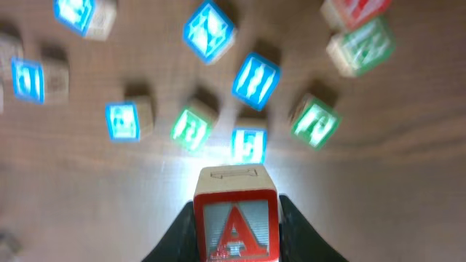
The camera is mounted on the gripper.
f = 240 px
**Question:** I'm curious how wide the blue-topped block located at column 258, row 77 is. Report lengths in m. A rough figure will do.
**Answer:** About 0.03 meters.

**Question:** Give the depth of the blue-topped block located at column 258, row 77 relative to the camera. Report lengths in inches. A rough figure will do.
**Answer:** About 7 inches.

